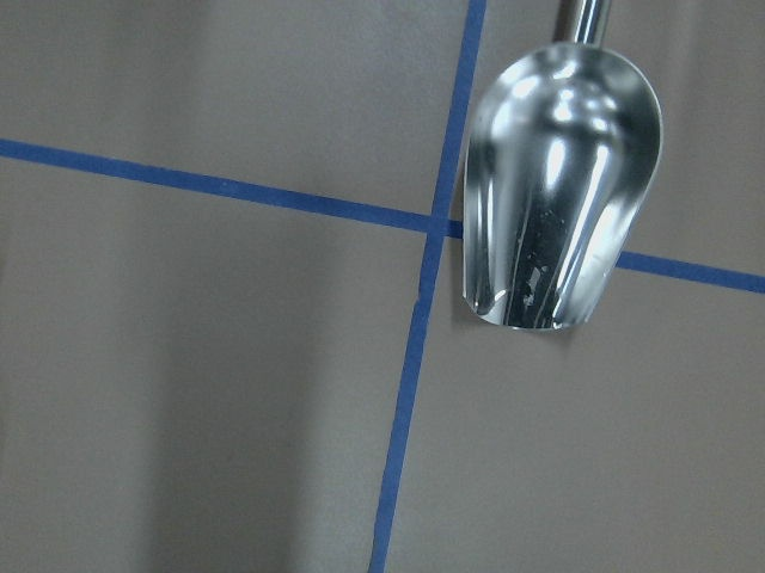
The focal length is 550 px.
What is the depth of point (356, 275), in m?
0.31
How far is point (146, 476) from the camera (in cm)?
31.4
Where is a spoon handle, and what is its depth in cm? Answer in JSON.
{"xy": [582, 18], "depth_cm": 29.9}
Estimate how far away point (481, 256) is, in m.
0.30
